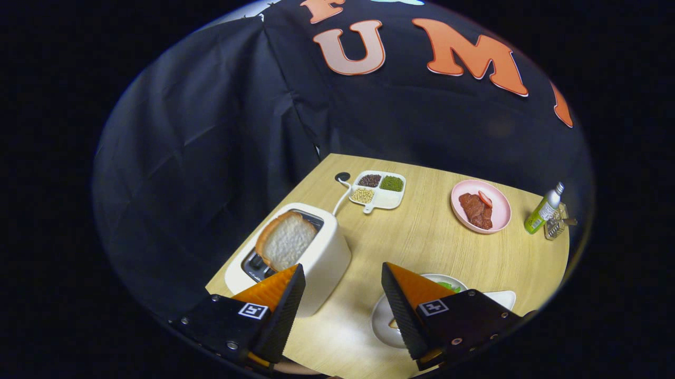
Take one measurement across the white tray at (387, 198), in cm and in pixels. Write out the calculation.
Actual size: about 15.3 cm
Edges: (352, 189), (403, 196)
Size in pixels = sqrt((403 - 352)^2 + (196 - 189)^2) = 51 px
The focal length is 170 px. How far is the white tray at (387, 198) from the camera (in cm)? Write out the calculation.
Distance from the camera = focal length * actual size / size in pixels = 170 * 15.3 / 51 = 51.0 cm
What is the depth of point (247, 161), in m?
0.780
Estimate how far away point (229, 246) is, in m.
0.756
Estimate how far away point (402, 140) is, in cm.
68.0
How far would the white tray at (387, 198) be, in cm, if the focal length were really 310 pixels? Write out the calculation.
Distance from the camera = focal length * actual size / size in pixels = 310 * 15.3 / 51 = 93.0 cm
